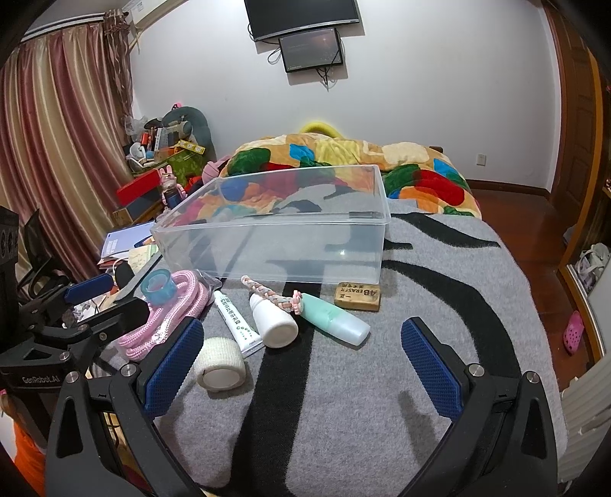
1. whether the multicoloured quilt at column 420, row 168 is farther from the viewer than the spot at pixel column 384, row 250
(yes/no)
yes
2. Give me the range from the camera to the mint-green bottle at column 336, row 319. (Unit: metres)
0.178 metres
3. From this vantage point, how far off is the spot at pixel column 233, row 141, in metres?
1.732 metres
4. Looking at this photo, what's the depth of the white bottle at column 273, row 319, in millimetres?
170 millimetres
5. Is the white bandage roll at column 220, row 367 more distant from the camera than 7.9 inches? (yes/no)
no
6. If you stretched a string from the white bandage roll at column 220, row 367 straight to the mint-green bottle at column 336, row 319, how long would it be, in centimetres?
9.3 centimetres
